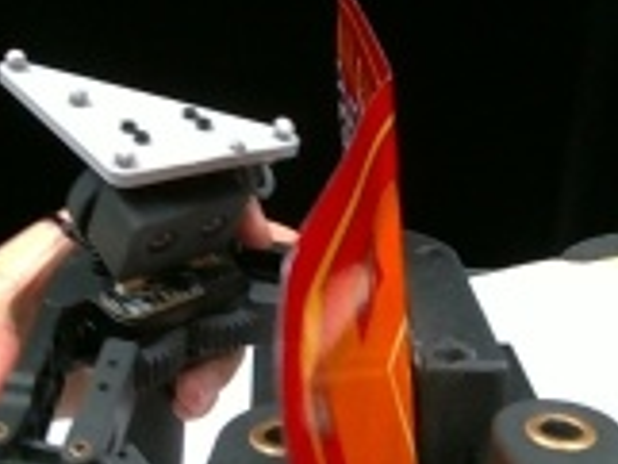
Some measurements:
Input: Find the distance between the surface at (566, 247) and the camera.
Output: ~63 inches
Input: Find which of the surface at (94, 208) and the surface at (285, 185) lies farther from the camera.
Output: The surface at (285, 185)
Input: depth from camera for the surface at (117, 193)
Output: ~9 inches
